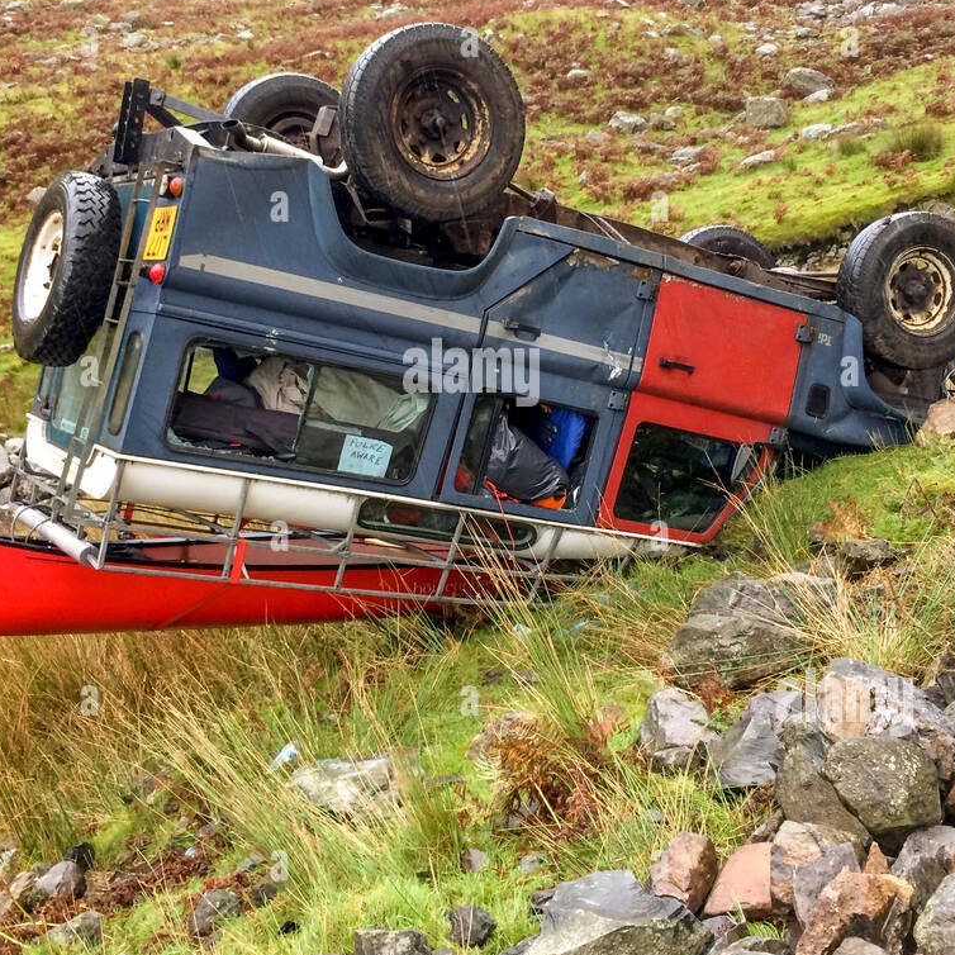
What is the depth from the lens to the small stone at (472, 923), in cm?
353.3
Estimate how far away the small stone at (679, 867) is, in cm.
333.2
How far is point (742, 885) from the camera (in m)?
3.251
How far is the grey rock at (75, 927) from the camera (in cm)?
453.5
